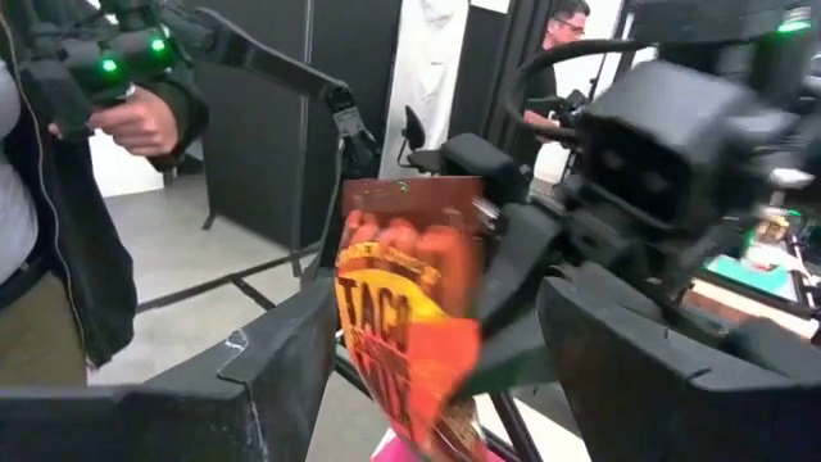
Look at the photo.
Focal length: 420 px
The gripper tips — how far from the packet @ 408,258?
0.6 in
